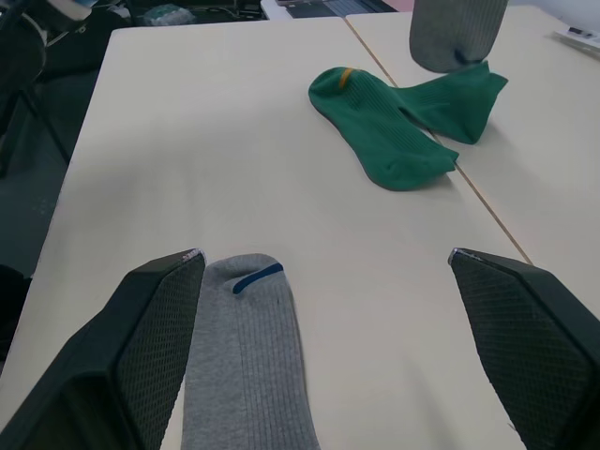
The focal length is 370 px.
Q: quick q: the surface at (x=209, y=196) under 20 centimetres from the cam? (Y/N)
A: N
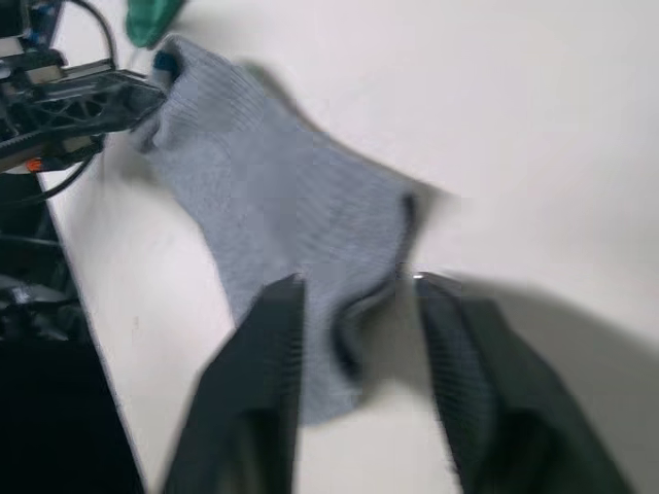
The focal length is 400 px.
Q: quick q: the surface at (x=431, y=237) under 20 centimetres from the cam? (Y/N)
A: Y
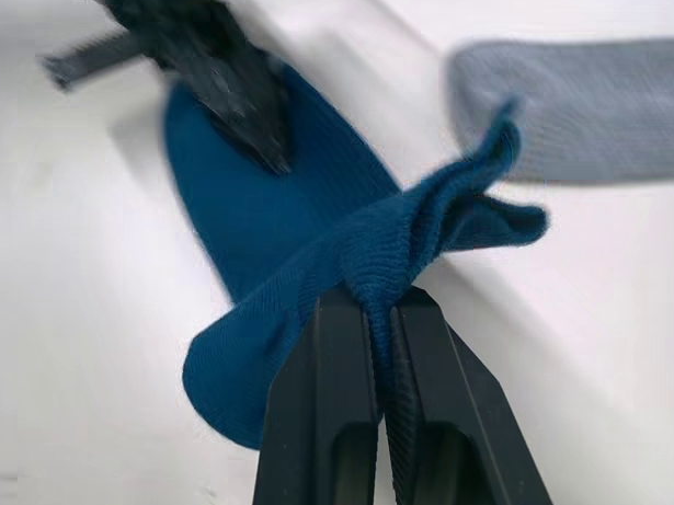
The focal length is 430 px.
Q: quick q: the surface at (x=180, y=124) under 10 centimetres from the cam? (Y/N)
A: N
